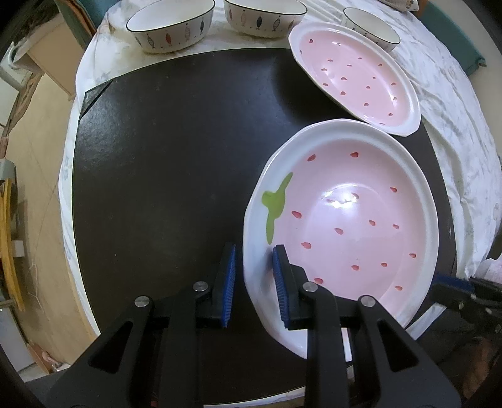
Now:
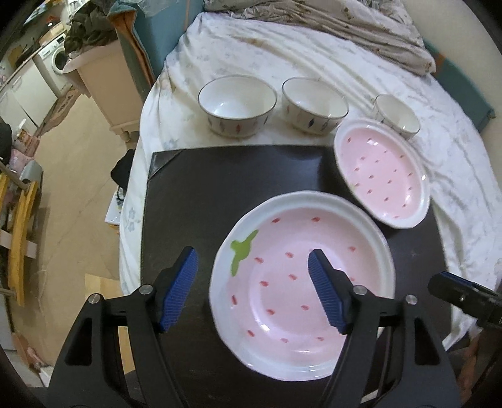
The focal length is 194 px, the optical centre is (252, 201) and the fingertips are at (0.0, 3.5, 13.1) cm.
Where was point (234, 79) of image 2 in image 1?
[167, 1]
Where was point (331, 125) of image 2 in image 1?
[284, 23]
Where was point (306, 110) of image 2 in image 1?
[250, 8]
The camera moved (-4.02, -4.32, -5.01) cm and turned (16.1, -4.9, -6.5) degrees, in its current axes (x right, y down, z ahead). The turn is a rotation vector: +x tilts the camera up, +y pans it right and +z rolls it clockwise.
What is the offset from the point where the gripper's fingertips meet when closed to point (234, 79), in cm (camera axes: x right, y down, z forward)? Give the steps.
Same point in image 1: (167, 1)
Lens distortion: too large to triangulate
Depth by eye: about 26.2 cm
Right of the camera: about -2.9 cm
Down from the camera: about -19.3 cm
From the fingertips = (right, down, depth) - fingertips = (-2.9, -19.3, 26.2) - (0.0, 3.5, 13.1) = (-2.9, -22.8, 13.1) cm
Is that point where the fingertips would close? no
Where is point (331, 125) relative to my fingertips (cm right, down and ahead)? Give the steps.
Same point in image 1: (284, 23)
Lens distortion: too large to triangulate
Depth by eye: about 25.2 cm
Right of the camera: about 11.5 cm
Down from the camera: about -11.2 cm
From the fingertips = (right, down, depth) - fingertips = (11.5, -11.2, 25.2) - (0.0, 3.5, 13.1) = (11.5, -14.7, 12.1) cm
Is that point where the fingertips would close? no
